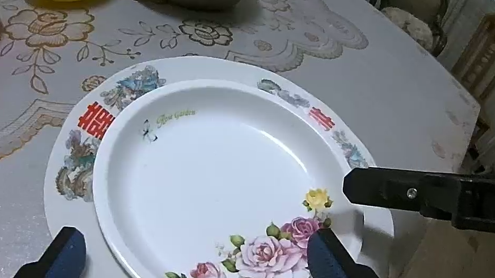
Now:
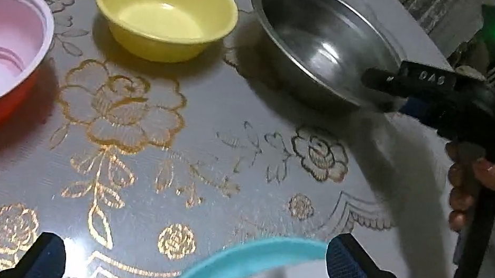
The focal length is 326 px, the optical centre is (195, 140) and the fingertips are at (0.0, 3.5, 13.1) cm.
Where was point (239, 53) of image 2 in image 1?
out of view
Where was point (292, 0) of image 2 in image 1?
out of view
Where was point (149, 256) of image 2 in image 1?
[75, 93]
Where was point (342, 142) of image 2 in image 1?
[225, 25]
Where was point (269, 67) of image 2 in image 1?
out of view
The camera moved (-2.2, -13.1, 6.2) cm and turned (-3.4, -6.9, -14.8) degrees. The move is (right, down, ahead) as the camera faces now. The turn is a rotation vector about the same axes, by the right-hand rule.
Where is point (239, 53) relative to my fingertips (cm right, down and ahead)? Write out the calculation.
Same point in image 1: out of view, so can't triangulate
Depth by eye ≈ 28.7 cm
Right of the camera ≈ 4.0 cm
Down from the camera ≈ -8.0 cm
From the fingertips = (right, down, depth) - fingertips = (4.0, -8.0, 28.7) - (0.0, 3.5, 13.1) = (4.0, -11.5, 15.6) cm
If I closed now, would that point be between the fingertips? no
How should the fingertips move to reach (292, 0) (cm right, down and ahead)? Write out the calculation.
Same point in image 1: out of view, so can't triangulate
Depth by eye ≈ 30.1 cm
Right of the camera ≈ 10.0 cm
Down from the camera ≈ -14.4 cm
From the fingertips = (right, down, depth) - fingertips = (10.0, -14.4, 30.1) - (0.0, 3.5, 13.1) = (10.0, -17.9, 17.0) cm
If I closed now, would that point be between the fingertips? no
